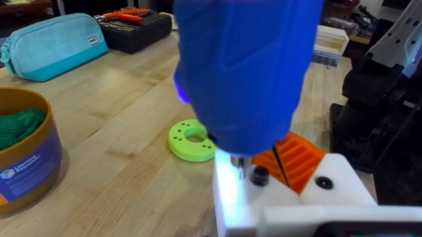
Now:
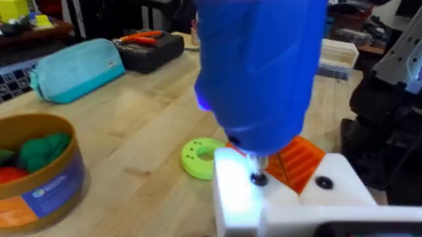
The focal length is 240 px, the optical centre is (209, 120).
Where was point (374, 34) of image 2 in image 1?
[361, 24]
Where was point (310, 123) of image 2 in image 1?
[300, 107]
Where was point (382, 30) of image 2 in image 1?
[369, 20]
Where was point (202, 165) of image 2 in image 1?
[190, 147]
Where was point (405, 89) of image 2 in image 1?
[402, 71]
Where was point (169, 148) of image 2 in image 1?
[155, 130]
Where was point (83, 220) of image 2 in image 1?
[60, 204]
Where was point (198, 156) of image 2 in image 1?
[186, 138]
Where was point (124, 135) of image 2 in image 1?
[106, 115]
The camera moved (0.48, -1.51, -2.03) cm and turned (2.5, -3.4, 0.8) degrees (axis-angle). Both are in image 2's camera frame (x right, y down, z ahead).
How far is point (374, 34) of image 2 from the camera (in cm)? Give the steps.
Match in image 1: (361, 24)
Lens distortion: small
With the camera's turn undone = (361, 24) rotated by (-2.5, 3.4, -0.8) degrees = (378, 30)
Shift in x = 378 - 374 = 4 px, too small to triangulate
Depth by eye ~ 132.8 cm
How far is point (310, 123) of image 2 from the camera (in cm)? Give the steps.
Match in image 1: (300, 107)
Lens distortion: small
With the camera's turn undone = (300, 107) rotated by (-2.5, 3.4, -0.8) degrees = (316, 116)
Shift in y = 116 - 123 = -7 px, too small to triangulate
Depth by eye ~ 52.8 cm
